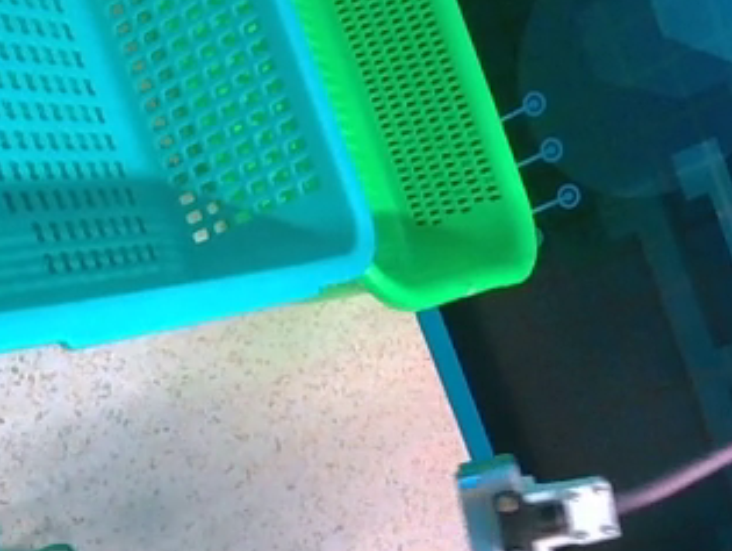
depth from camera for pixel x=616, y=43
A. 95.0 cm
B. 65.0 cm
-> B
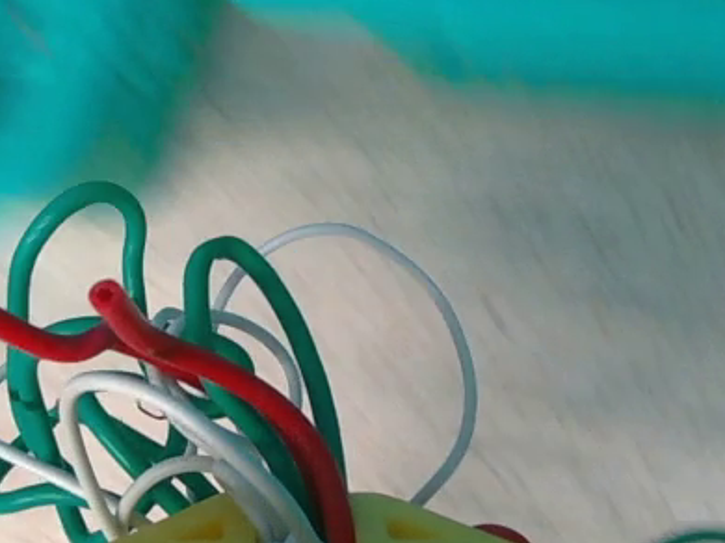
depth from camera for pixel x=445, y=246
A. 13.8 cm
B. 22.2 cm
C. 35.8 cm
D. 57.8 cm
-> B
